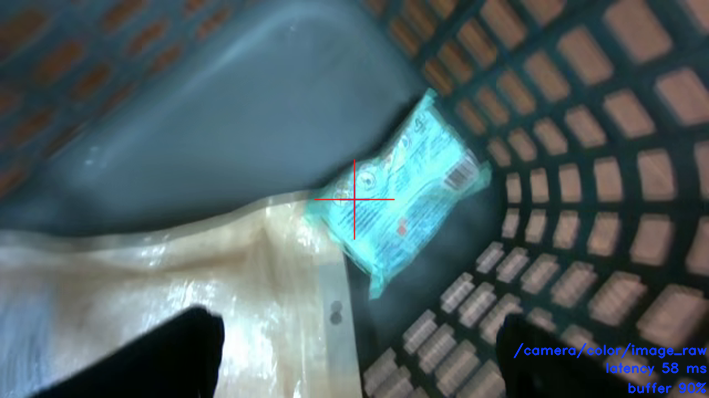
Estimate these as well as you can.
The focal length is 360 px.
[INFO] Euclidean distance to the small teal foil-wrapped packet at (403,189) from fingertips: 14.4 centimeters
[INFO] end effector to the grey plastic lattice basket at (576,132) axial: 11.0 centimeters
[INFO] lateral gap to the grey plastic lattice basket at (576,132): 11.4 centimeters right
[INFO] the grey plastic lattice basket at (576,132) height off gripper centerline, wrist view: 2.3 centimeters up
